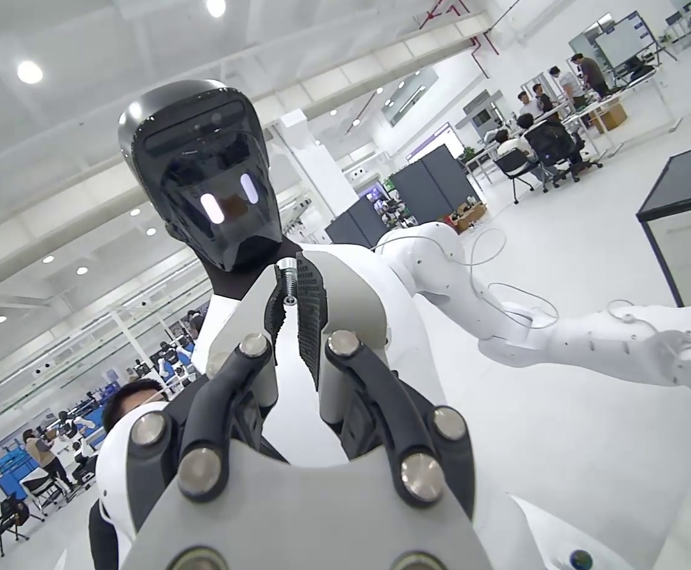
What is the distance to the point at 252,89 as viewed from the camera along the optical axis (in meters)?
4.22

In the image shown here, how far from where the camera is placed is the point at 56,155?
3.01 m

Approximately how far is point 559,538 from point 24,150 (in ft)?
16.31

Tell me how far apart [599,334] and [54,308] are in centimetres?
714.9

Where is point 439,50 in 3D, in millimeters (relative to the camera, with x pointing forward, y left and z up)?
(5421, -1781, 4442)

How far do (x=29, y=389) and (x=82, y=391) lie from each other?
0.89m

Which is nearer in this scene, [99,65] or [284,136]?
[99,65]

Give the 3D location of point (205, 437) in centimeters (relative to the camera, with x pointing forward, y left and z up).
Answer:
(6.2, 3.1, -3.4)

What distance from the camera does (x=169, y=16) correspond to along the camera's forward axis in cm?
258.2

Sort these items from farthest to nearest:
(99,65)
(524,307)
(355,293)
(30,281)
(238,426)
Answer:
(30,281) > (99,65) > (524,307) > (355,293) > (238,426)

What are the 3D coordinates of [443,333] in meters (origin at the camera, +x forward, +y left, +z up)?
(2.762, -0.851, -0.445)

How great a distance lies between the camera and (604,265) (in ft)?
7.56

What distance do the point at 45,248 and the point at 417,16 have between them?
7.00 m

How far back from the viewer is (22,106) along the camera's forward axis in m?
2.32

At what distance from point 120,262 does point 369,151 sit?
547.0cm

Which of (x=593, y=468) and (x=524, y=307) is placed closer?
(x=524, y=307)

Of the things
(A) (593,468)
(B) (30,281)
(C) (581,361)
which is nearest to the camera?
(C) (581,361)

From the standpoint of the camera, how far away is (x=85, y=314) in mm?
5001

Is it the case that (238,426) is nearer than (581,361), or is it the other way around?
(238,426)

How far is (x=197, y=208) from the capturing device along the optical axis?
12.36 inches

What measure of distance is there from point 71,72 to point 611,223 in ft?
17.54

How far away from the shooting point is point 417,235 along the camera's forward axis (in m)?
0.45

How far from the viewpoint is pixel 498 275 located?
3289 millimetres
